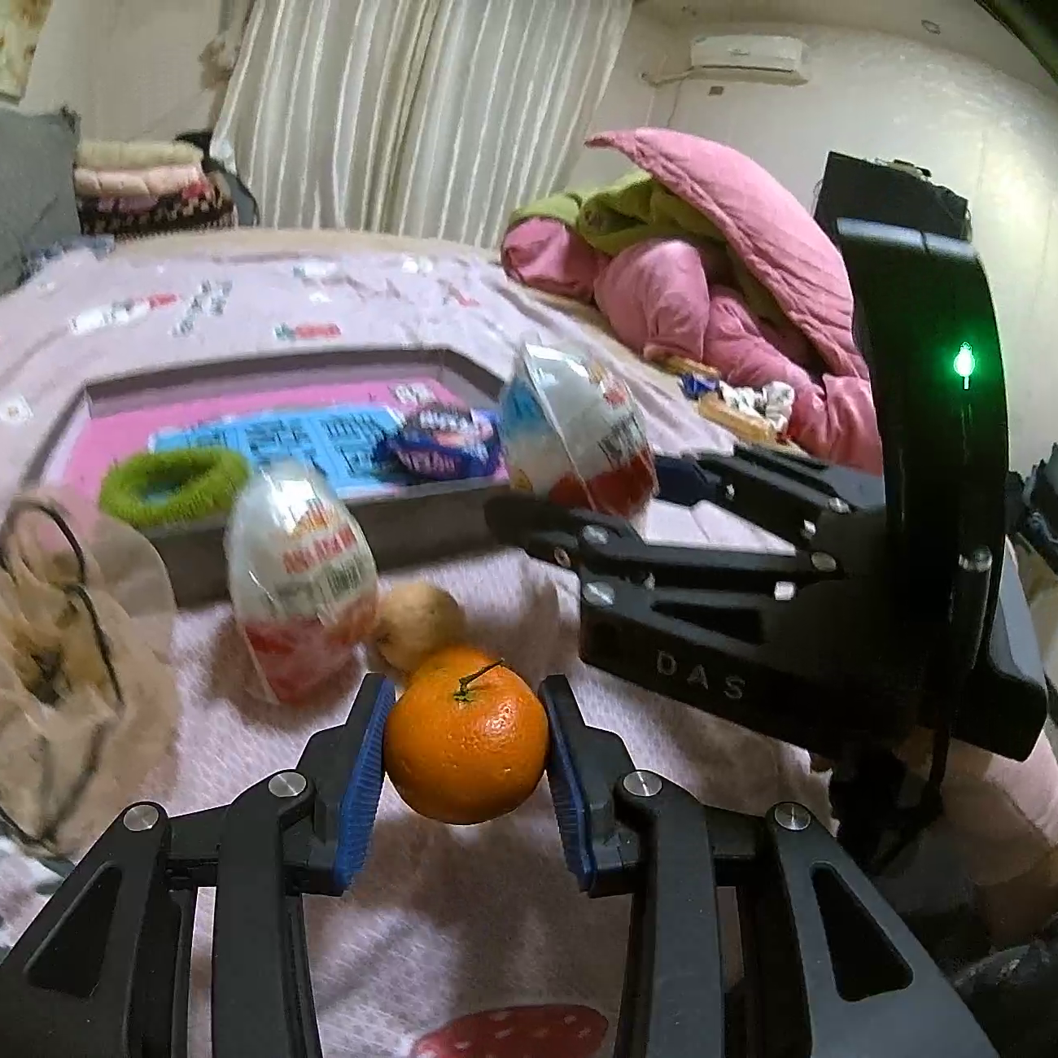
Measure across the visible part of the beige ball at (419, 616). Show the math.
Actual size ≈ 3.4 cm
Edge pixels: (372, 645), (452, 597)
Size in the image = √((452 - 372)² + (645 - 597)²) = 93 px
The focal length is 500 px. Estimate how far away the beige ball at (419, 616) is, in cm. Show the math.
Depth = focal length × actual size / size in the image = 500 × 3.4 / 93 = 18.3 cm
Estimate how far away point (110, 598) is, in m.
0.120
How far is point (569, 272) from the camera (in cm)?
90.3
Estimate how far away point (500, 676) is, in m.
0.107
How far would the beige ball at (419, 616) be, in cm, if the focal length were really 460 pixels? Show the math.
Depth = focal length × actual size / size in the image = 460 × 3.4 / 93 = 16.8 cm
